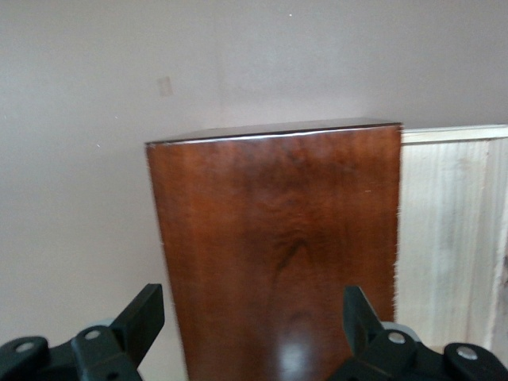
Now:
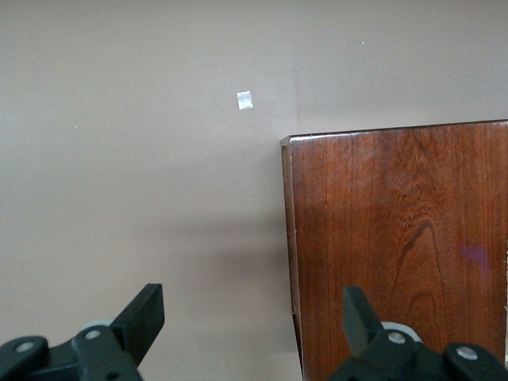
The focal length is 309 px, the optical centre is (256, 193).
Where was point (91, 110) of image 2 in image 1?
[18, 100]
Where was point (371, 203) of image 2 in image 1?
[238, 217]
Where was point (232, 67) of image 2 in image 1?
[148, 50]
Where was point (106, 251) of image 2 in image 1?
[50, 237]
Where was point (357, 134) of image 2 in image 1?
[216, 141]
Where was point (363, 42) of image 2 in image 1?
[290, 15]
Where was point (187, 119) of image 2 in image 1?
[109, 108]
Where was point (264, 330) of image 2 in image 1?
hidden
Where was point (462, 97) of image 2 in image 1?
[410, 78]
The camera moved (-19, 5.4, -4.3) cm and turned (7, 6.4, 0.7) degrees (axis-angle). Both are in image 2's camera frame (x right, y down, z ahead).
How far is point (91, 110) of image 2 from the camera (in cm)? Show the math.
In image 1: (18, 100)
Lens distortion: small
Corrected for the turn = (18, 100) rotated by (-7, -6.4, -0.7) degrees = (-35, 136)
Disparity in x = -35 - 91 = -126 px
Pixels from centre = -35 - 256 = -291 px
Depth = (focal length × move right - pixels from centre × move ahead) / disparity = (309 × (-19) - (-291) × (-4.3)) / (-126) = (-5871 - 1251.3) / (-126) = -7122.3 / (-126) = 56.5 cm
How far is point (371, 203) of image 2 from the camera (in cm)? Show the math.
In image 1: (238, 217)
Lens distortion: small
Corrected for the turn = (238, 217) rotated by (-7, -6.4, -0.7) degrees = (203, 257)
Disparity in x = 203 - 371 = -168 px
Pixels from centre = 203 - 256 = -53 px
Depth = (focal length × move right - pixels from centre × move ahead) / disparity = (309 × (-19) - (-53) × (-4.3)) / (-168) = (-5871 - 227.9) / (-168) = -6098.9 / (-168) = 36.3 cm
